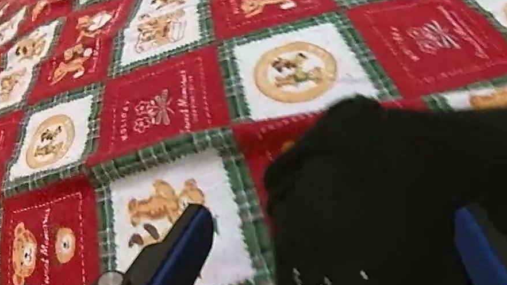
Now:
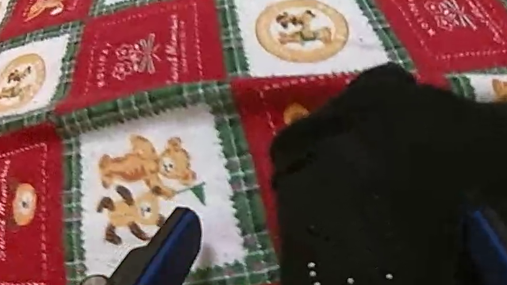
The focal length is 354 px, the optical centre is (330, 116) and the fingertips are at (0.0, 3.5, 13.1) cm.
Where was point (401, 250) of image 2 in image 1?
[382, 256]
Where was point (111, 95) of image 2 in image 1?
[134, 147]
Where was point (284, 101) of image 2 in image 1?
[280, 140]
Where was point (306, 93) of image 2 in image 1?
[297, 130]
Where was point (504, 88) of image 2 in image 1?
[482, 102]
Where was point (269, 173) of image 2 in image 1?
[266, 201]
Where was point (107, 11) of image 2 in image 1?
[124, 71]
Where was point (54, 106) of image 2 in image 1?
[85, 159]
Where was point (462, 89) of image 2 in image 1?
[439, 107]
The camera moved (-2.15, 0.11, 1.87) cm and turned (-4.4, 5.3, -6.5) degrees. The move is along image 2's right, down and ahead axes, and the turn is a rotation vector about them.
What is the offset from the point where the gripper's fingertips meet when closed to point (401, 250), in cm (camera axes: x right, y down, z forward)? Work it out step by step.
Same point in image 1: (382, 256)
Lens distortion: small
Without the rotation = (382, 256) rotated by (4.4, -5.3, 6.5) degrees = (334, 228)
Parallax in x = 334 − 401 = -67 px
Pixels from centre = 334 − 330 = 4 px
Depth = (focal length × move right − pixels from centre × move ahead) ÷ parallax = (354 × (-2.15) − 4 × 1.87) ÷ (-67) = (-761.1 − 7.48) ÷ (-67) = -768.58 ÷ (-67) = 11.5 cm
Right of the camera ≈ 2.5 cm
Down from the camera ≈ 4.7 cm
From the fingertips = (right, down, depth) − fingertips = (2.5, 4.7, 11.5) − (0.0, 3.5, 13.1) = (2.5, 1.2, -1.6) cm
Is that point where the fingertips would close? maybe
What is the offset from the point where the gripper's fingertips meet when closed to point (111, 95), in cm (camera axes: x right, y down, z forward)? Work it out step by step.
Same point in image 1: (134, 147)
Lens distortion: too large to triangulate
Depth ≈ 15.0 cm
Right of the camera ≈ -10.8 cm
Down from the camera ≈ -1.0 cm
From the fingertips = (right, down, depth) − fingertips = (-10.8, -1.0, 15.0) − (0.0, 3.5, 13.1) = (-10.8, -4.5, 1.9) cm
Is that point where the fingertips would close? no
